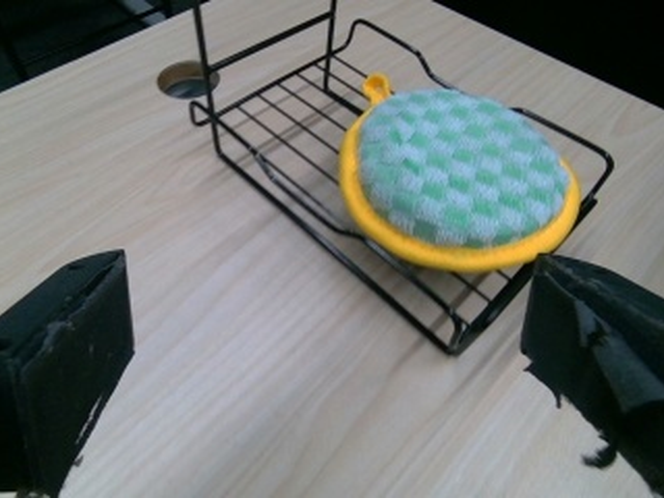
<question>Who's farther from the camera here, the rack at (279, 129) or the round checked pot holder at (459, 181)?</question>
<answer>rack</answer>
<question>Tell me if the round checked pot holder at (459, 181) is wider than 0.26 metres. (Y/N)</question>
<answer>N.</answer>
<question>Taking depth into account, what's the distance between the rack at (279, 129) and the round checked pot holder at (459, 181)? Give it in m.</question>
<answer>0.152</answer>
